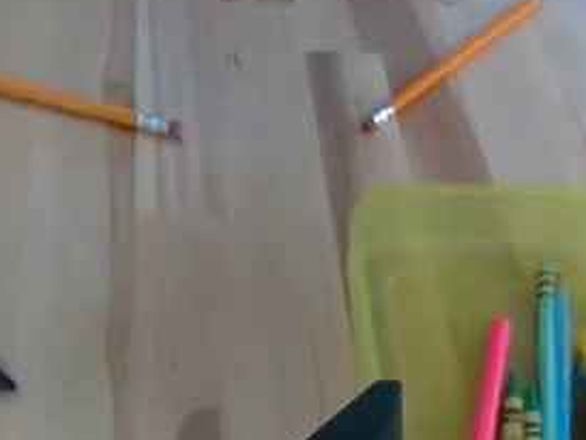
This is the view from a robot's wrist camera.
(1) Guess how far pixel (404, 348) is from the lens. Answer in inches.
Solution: Estimated at 11.6 inches.
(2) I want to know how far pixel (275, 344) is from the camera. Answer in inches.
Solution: Looks like 11.6 inches.
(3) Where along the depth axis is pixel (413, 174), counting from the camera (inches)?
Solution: Roughly 14.0 inches.
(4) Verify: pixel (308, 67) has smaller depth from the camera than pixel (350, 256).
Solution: Nope
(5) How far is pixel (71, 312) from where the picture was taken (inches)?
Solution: Approximately 11.7 inches.
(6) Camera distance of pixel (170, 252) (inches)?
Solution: 12.5 inches, roughly.
